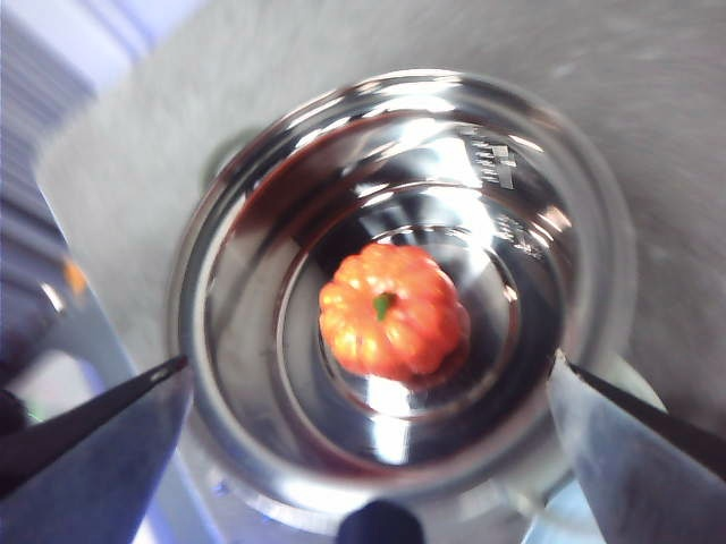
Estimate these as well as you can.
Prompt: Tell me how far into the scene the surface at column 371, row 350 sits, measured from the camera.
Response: around 267 millimetres

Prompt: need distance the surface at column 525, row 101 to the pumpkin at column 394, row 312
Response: around 127 millimetres

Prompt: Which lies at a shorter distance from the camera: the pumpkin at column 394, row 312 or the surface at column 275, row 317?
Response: the pumpkin at column 394, row 312

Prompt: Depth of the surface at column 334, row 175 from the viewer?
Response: around 338 millimetres

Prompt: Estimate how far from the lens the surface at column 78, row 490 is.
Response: around 78 millimetres

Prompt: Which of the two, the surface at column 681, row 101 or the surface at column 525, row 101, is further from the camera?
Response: the surface at column 681, row 101

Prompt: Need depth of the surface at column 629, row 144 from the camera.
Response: around 375 millimetres

